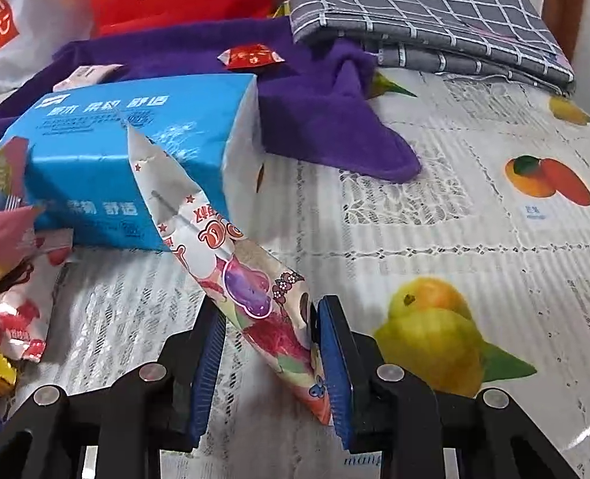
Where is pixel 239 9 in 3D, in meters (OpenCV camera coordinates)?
(-0.060, -0.261, 0.341)

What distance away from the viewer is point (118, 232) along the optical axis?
162mm

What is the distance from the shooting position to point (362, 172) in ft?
0.676

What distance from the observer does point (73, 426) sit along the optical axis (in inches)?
2.43

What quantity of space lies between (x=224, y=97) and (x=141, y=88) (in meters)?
0.053

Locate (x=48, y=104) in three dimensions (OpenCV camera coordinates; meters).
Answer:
(-0.151, -0.081, 0.168)

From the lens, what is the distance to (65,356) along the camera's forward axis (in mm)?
128

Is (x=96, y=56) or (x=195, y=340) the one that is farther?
(x=96, y=56)

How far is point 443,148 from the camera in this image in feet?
0.750

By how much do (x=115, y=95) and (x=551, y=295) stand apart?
0.837ft

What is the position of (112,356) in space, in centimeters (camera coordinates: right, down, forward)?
(-7.6, 5.1, 13.0)

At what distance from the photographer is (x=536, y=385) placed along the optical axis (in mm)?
117

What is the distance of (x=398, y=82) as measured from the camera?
0.957 ft

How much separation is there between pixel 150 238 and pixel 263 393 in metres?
0.091

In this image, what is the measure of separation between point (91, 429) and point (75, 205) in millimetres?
123

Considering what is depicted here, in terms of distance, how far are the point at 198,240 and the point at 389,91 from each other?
0.244m

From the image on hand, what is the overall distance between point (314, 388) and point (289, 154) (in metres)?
0.150

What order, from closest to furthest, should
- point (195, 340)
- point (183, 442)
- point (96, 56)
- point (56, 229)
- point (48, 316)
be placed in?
point (183, 442) < point (195, 340) < point (48, 316) < point (56, 229) < point (96, 56)

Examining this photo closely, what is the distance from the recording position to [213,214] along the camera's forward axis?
0.343ft

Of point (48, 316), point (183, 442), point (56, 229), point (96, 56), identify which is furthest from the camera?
point (96, 56)

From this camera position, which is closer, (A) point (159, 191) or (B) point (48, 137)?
(A) point (159, 191)

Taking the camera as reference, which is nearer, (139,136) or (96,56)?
(139,136)

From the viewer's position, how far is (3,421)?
0.100 meters
